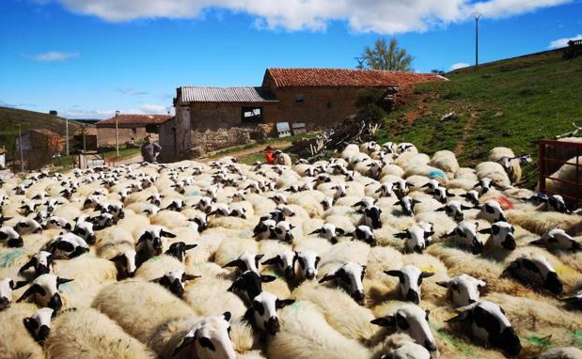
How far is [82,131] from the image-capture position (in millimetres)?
43599

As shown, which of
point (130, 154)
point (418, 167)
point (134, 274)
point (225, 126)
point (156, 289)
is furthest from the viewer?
point (130, 154)

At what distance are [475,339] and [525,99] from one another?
62.6 feet

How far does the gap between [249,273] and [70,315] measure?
6.67ft

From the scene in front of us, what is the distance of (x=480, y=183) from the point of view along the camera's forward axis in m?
10.00

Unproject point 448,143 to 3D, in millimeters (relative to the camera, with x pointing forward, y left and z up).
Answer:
(16236, -6323, 1451)

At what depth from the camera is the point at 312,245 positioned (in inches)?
266

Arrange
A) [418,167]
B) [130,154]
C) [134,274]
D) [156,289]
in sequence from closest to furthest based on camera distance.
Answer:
[156,289] < [134,274] < [418,167] < [130,154]

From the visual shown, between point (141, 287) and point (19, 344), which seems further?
point (141, 287)

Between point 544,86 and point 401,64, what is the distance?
122 feet

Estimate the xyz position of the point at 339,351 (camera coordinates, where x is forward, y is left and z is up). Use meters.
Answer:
(3.75, -0.45, -1.59)

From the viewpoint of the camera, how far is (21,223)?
7874 mm

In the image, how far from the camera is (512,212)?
25.0 feet

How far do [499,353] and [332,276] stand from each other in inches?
80.1

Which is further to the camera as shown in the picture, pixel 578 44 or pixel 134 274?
pixel 578 44

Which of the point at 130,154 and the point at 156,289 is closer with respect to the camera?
the point at 156,289

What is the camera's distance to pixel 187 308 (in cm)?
467

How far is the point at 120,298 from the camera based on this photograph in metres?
4.79

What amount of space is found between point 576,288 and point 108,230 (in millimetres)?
7261

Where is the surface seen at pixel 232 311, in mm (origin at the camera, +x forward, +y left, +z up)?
(4651, 669, -1515)

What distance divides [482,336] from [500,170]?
8.29 metres

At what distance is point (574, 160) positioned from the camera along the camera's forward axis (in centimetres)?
890

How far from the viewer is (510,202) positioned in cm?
862
